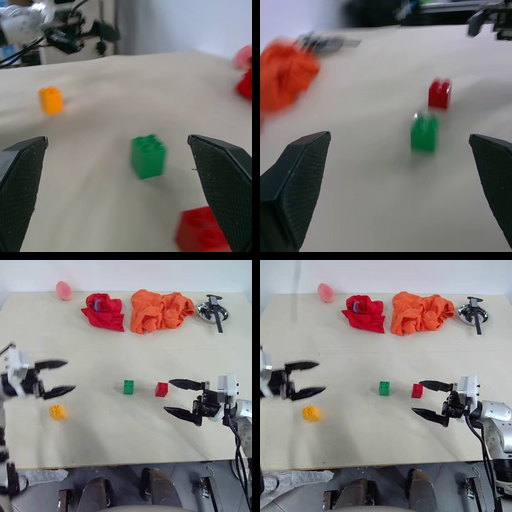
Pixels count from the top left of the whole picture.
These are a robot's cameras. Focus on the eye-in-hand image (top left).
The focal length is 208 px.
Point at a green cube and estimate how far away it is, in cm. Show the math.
Pixel: (148, 156)
Opposite edges: (148, 135), (148, 177)
Span in pixels = 177 - 135 = 42 px
Real span ≈ 4.8 cm
Distance from the camera = focal length * real span / span in pixels = 208 * 4.8 / 42 = 23.8 cm
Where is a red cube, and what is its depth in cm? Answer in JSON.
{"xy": [204, 234], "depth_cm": 14.3}
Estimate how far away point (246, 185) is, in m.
0.063
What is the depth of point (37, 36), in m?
0.369
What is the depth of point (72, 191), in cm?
22.3
